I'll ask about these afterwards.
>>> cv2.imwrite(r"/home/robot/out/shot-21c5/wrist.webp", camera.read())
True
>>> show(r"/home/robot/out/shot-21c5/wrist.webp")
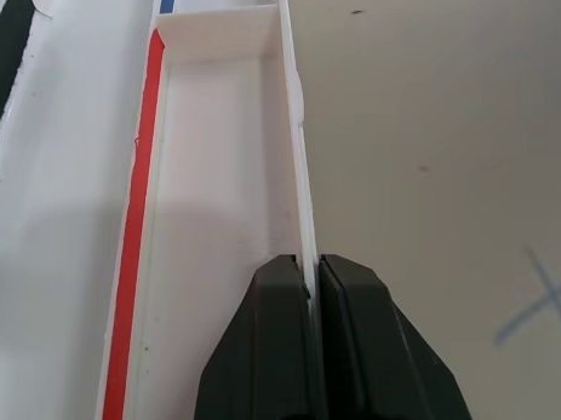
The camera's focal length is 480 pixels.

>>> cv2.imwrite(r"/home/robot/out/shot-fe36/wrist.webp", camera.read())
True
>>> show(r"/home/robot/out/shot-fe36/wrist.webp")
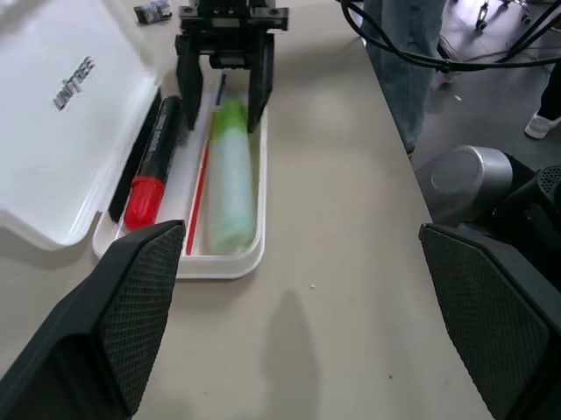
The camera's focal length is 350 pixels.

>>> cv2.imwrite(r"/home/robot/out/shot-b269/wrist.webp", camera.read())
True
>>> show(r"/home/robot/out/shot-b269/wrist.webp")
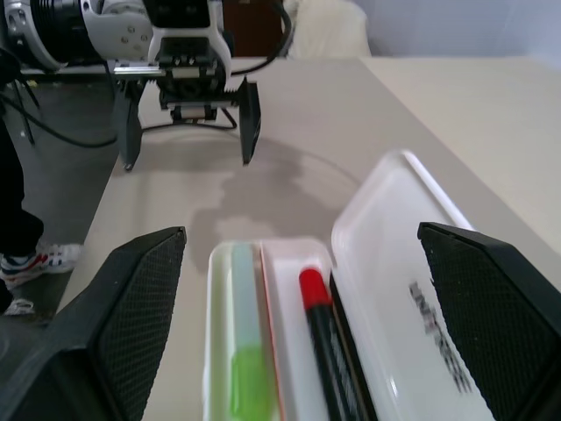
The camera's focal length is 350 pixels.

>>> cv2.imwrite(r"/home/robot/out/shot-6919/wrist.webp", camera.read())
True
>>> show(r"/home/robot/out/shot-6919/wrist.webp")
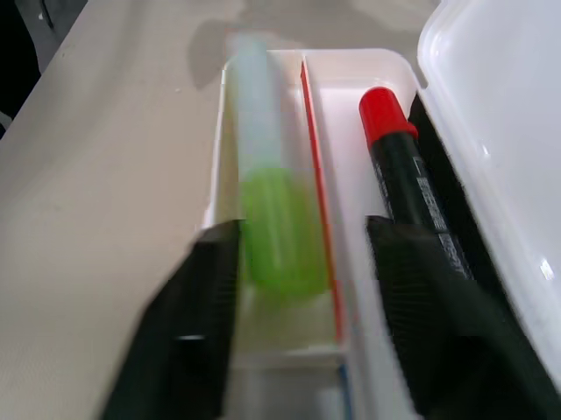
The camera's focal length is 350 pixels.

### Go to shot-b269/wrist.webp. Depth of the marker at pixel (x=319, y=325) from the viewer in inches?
~8.7 in.

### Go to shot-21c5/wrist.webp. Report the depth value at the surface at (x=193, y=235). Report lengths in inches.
~4.5 in.

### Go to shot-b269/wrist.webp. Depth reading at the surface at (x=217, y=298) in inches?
~9.5 in.

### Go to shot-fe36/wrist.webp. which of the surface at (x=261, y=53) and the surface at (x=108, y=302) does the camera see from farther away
The surface at (x=261, y=53).

